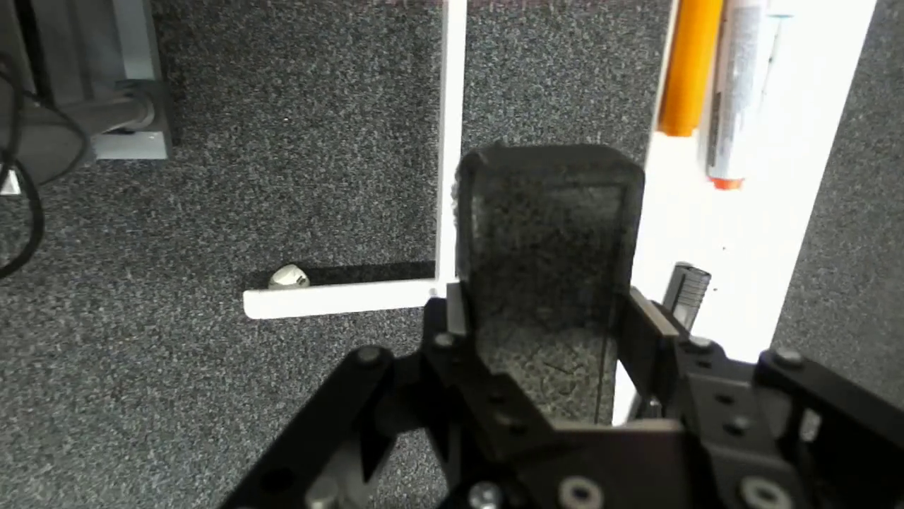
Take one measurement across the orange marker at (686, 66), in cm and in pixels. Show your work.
Physical size ≈ 1.9 cm
Endpoints: (668, 63), (711, 70)
Apparent size = sqrt((711 - 668)^2 + (70 - 63)^2) = 44 px
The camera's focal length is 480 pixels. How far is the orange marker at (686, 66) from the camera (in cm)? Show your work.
Distance = focal length * physical size / apparent size = 480 * 1.9 / 44 = 20.7 cm
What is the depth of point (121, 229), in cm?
90.1
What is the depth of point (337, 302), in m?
0.958
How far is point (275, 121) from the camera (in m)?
0.905
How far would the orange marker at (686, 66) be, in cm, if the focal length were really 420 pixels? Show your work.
Distance = focal length * physical size / apparent size = 420 * 1.9 / 44 = 18.1 cm
